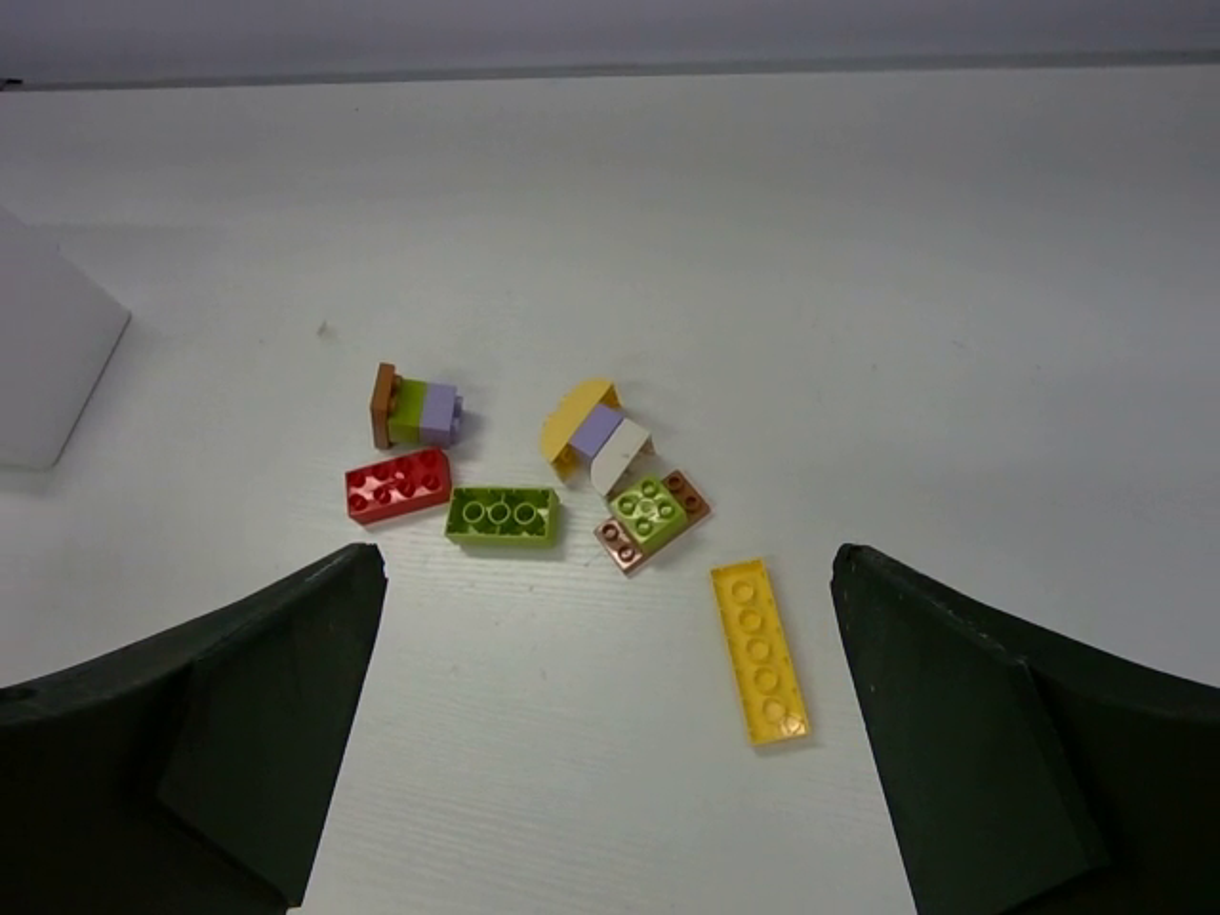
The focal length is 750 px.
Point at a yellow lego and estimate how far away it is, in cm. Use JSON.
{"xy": [769, 687], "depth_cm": 39.2}
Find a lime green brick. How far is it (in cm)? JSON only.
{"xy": [488, 515], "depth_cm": 44.7}
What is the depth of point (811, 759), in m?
0.381
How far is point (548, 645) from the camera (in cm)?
42.8
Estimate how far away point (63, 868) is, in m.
0.067
